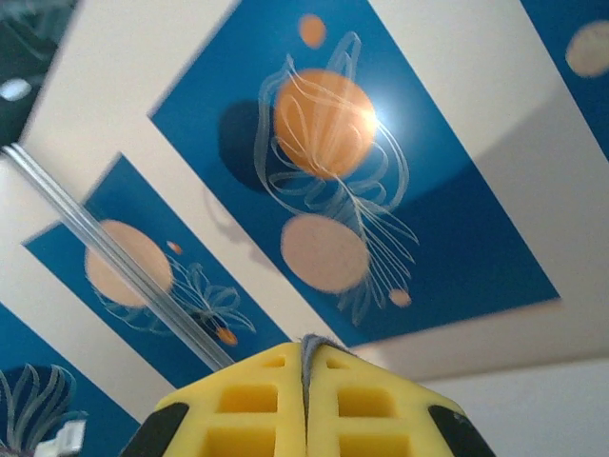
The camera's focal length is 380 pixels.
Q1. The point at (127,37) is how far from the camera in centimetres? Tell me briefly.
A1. I'd estimate 59 cm.

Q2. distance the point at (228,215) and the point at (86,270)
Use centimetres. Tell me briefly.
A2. approx 42 cm

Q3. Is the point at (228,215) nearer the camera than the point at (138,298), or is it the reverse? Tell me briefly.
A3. The point at (228,215) is closer.

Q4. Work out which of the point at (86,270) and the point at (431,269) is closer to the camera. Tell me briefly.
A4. The point at (431,269) is closest.

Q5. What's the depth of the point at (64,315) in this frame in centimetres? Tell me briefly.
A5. Roughly 81 cm from the viewpoint.

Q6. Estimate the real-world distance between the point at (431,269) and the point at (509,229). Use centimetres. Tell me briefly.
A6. Close to 14 cm.

